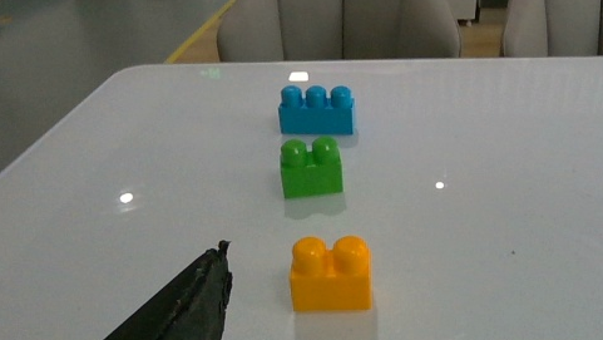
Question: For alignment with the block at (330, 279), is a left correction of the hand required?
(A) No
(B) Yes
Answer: B

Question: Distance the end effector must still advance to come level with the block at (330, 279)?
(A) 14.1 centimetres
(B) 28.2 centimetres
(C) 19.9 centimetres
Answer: C

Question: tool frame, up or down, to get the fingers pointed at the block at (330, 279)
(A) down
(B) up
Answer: A

